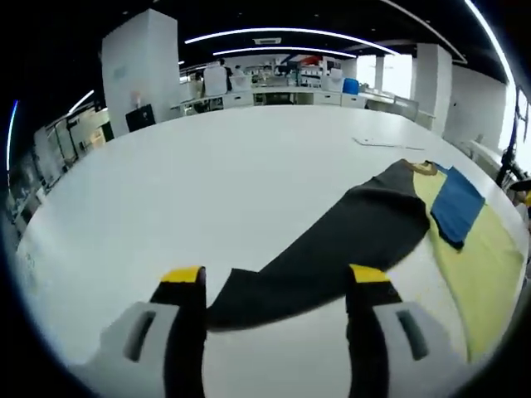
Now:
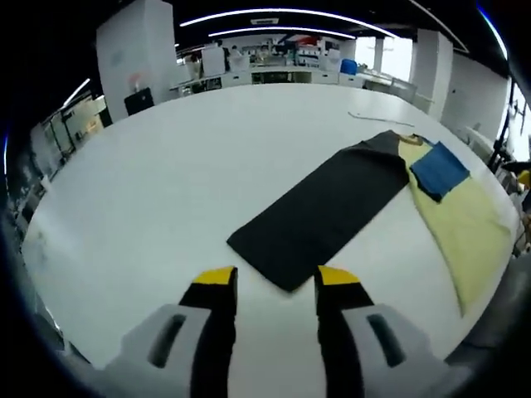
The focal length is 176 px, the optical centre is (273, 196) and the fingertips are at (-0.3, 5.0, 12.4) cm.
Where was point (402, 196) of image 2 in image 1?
[421, 246]
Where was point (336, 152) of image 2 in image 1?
[347, 191]
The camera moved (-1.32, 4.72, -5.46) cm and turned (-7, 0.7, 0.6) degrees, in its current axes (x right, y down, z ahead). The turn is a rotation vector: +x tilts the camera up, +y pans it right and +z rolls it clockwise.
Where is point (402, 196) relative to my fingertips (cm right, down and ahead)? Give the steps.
In image 1: (421, 246)
Lens distortion: too large to triangulate
Depth by eye ≈ 22.0 cm
Right of the camera ≈ 20.2 cm
Down from the camera ≈ 0.0 cm
From the fingertips = (right, down, depth) - fingertips = (20.2, 0.0, 22.0) - (-0.3, 5.0, 12.4) = (20.5, -5.0, 9.6) cm
Between the fingers? no
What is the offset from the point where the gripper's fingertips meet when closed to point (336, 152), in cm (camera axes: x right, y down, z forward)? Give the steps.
In image 1: (347, 191)
Lens distortion: too large to triangulate
Depth by eye ≈ 30.5 cm
Right of the camera ≈ 11.7 cm
Down from the camera ≈ -8.2 cm
From the fingertips = (right, down, depth) - fingertips = (11.7, -8.2, 30.5) - (-0.3, 5.0, 12.4) = (12.0, -13.2, 18.1) cm
Between the fingers? no
